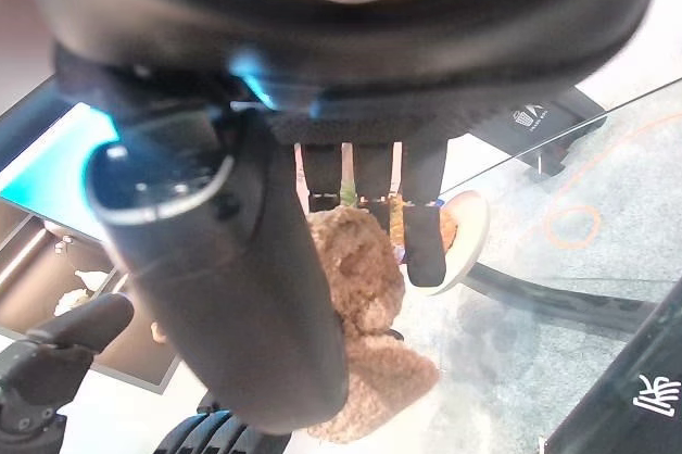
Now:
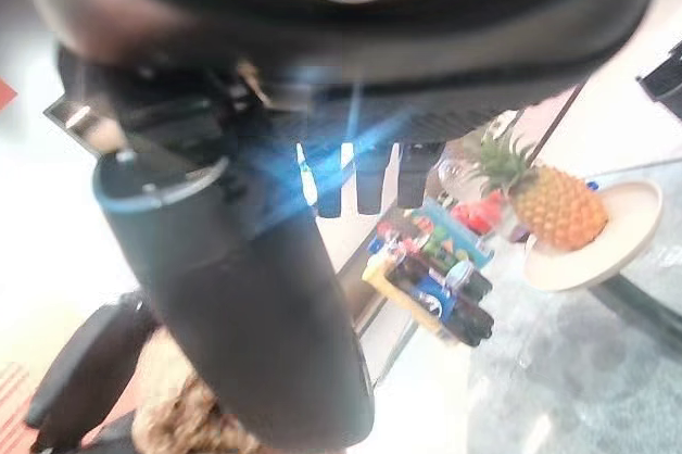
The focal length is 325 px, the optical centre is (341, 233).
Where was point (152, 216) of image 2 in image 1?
moved
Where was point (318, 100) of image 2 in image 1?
on the gripper
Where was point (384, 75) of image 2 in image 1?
on the gripper
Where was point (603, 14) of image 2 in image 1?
on the gripper
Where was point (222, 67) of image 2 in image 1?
on the gripper
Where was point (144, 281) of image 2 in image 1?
on the gripper
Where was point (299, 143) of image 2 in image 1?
on the gripper
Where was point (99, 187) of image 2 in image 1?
on the gripper
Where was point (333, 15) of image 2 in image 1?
on the gripper
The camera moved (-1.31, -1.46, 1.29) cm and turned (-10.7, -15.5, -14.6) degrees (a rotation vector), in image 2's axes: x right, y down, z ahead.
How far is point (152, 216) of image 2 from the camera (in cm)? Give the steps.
Same point in image 1: it moved, so can't triangulate
Depth by eye ≈ 5.2 cm
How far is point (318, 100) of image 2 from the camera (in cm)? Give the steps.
Same point in image 1: it moves with the camera, so can't triangulate
Depth by eye ≈ 5.8 cm
